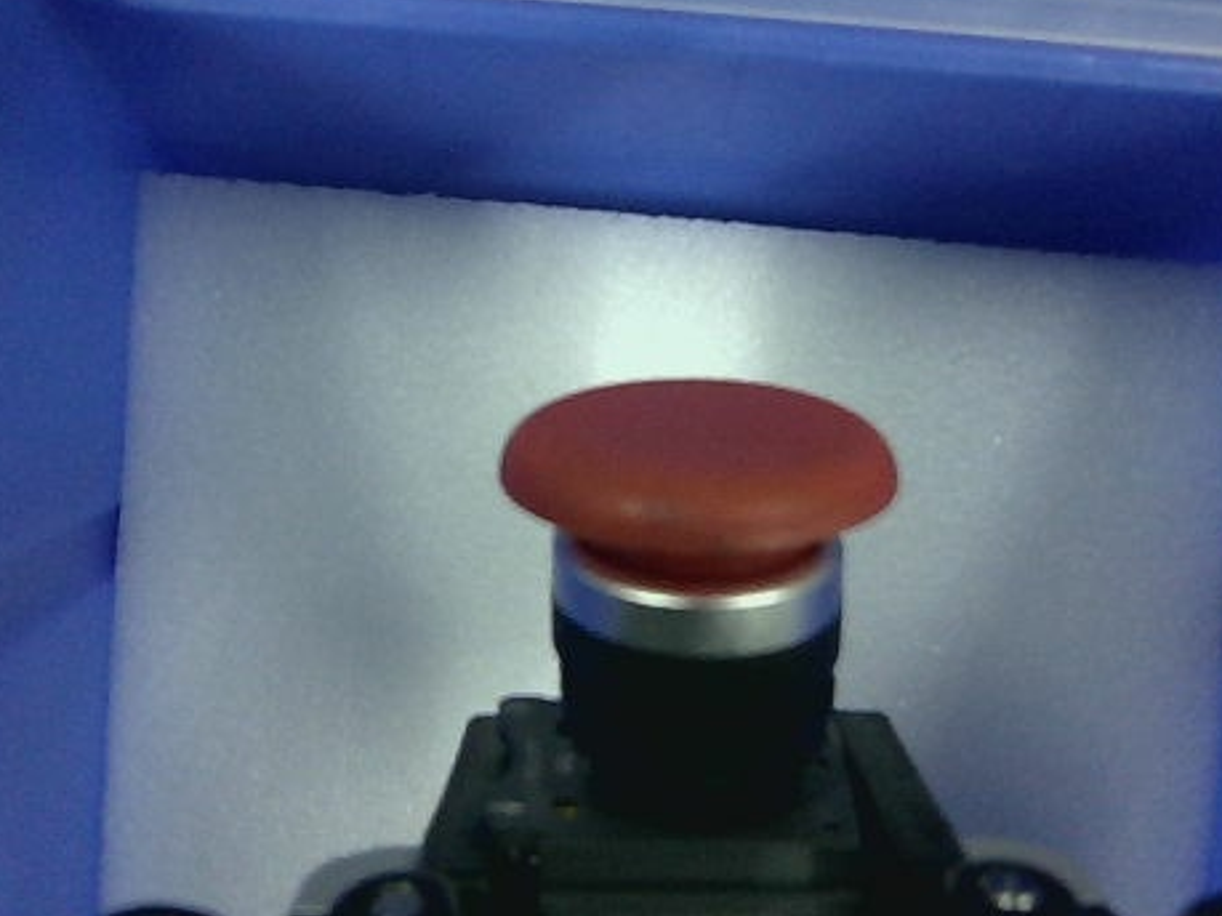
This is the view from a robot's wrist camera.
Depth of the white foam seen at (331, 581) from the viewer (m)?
Approximately 0.197 meters

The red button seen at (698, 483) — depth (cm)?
Approximately 12.6 centimeters

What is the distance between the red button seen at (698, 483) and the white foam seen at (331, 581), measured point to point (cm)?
Approximately 9.0 centimeters

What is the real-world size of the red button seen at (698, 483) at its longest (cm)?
Approximately 4.3 centimeters

